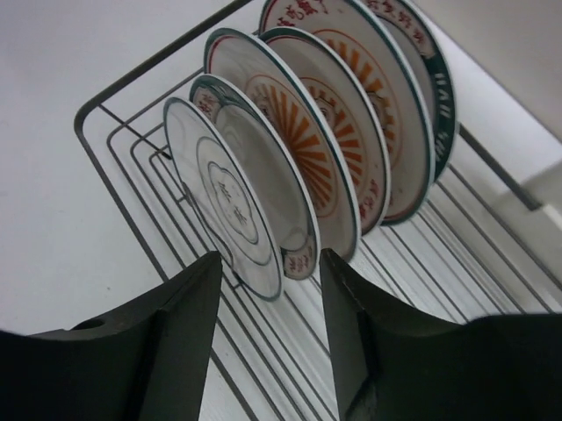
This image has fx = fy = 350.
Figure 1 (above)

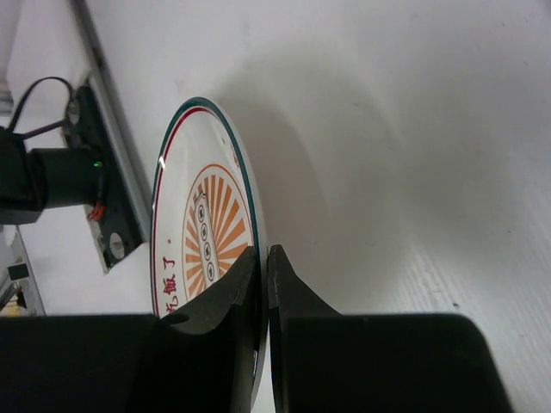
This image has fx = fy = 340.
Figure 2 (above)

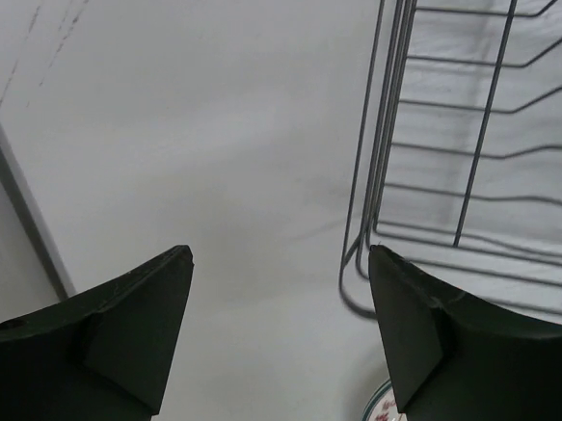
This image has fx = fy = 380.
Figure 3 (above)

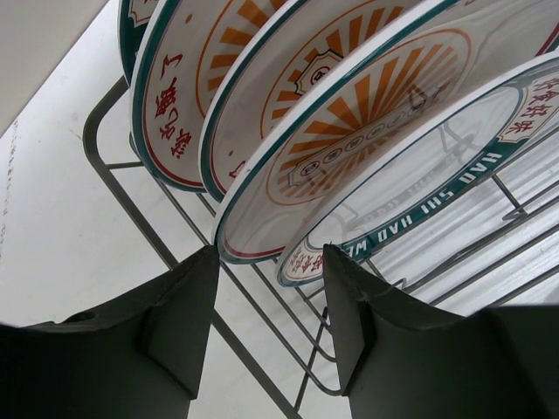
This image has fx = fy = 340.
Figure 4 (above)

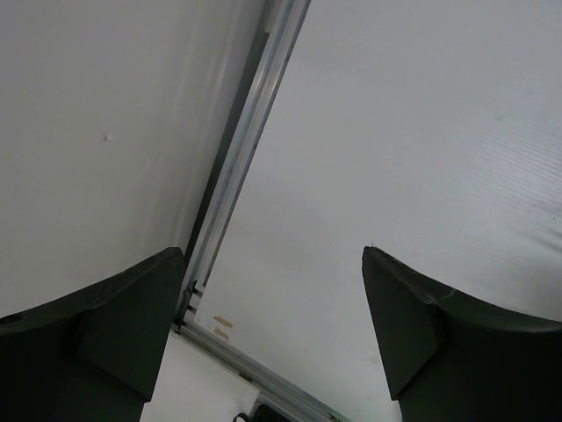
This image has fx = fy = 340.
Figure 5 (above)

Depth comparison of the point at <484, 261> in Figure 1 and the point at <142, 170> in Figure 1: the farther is the point at <142, 170> in Figure 1.
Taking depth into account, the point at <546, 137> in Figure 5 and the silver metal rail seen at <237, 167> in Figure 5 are 0.356 m apart.
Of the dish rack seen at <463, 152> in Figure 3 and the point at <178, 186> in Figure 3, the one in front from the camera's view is the dish rack seen at <463, 152> in Figure 3.
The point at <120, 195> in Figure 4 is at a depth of 0.208 m.
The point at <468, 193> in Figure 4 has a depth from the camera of 0.269 m.
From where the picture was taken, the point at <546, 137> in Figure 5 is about 0.343 m away.
